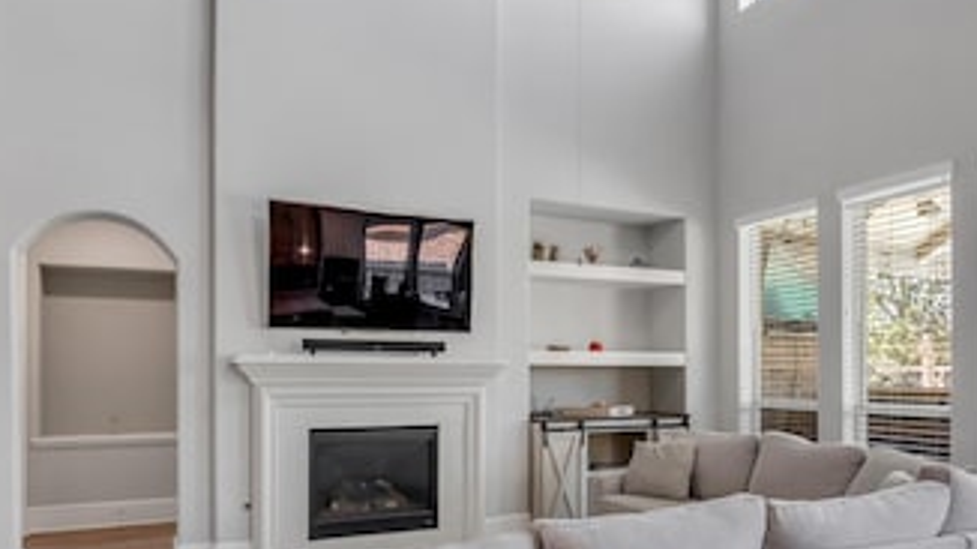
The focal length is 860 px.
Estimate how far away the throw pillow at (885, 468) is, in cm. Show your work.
Edge pixels: (848, 487), (926, 462)
Real size ≈ 40.3 cm
Apparent size = √((926 - 848)² + (487 - 462)²) = 82 px
Distance = focal length × real size / apparent size = 860 × 40.3 / 82 = 422.7 cm
